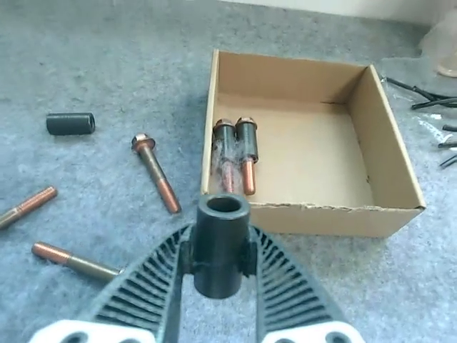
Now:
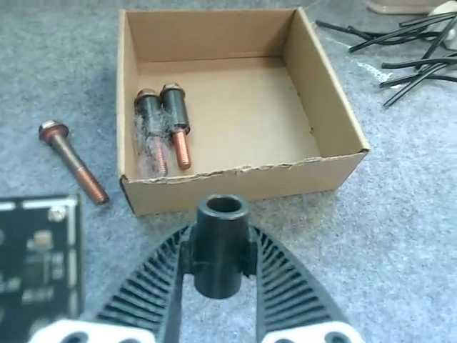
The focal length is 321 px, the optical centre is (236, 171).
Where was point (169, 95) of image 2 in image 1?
[243, 127]
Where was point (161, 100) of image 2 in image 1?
[235, 130]
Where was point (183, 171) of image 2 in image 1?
[247, 196]
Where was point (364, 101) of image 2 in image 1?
[421, 158]
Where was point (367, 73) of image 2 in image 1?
[427, 132]
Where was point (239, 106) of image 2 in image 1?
[303, 145]
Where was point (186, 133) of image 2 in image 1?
[253, 163]
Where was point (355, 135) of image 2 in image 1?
[413, 191]
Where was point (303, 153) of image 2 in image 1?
[360, 200]
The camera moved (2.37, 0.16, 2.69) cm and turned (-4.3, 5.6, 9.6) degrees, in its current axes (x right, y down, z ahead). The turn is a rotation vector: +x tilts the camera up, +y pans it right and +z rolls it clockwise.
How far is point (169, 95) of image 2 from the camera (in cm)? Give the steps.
In image 1: (243, 127)
Lens distortion: small
Corrected for the turn = (243, 127) rotated by (4.3, -5.6, -9.6) degrees = (202, 104)
Shift in x = 202 - 169 = 33 px
Pixels from centre = 202 - 236 = -34 px
Depth = (focal length · move right - pixels from centre · move ahead) / shift = (321 · 2.37 - (-34) · 2.69) / 33 = (760.77 - (-91.46)) / 33 = 852.23 / 33 = 25.8 cm
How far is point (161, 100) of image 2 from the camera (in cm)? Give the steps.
In image 1: (235, 130)
Lens distortion: small
Corrected for the turn = (235, 130) rotated by (4.3, -5.6, -9.6) degrees = (194, 108)
Shift in x = 194 - 161 = 33 px
Pixels from centre = 194 - 236 = -42 px
Depth = (focal length · move right - pixels from centre · move ahead) / shift = (321 · 2.37 - (-42) · 2.69) / 33 = (760.77 - (-112.98)) / 33 = 873.75 / 33 = 26.5 cm
